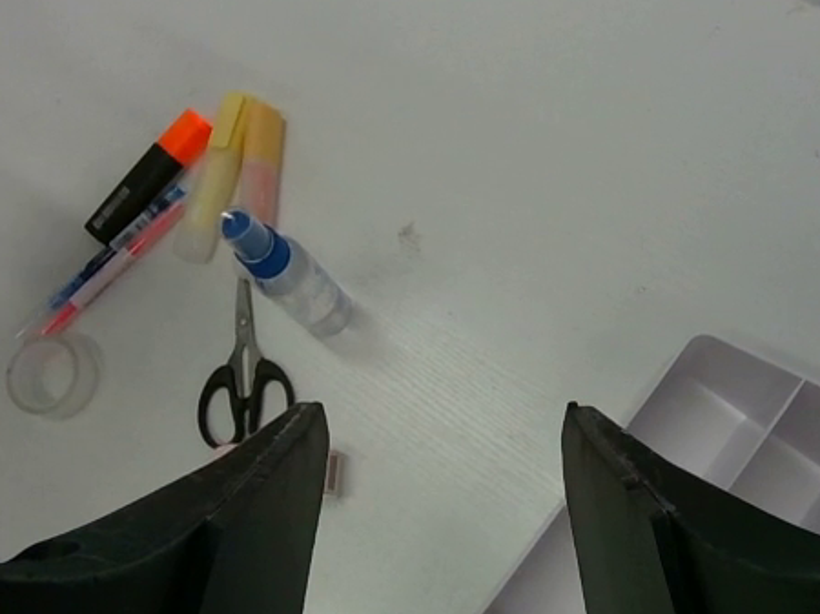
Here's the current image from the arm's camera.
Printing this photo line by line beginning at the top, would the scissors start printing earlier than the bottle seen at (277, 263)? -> no
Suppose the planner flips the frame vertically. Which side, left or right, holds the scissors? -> left
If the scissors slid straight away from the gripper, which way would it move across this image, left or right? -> left
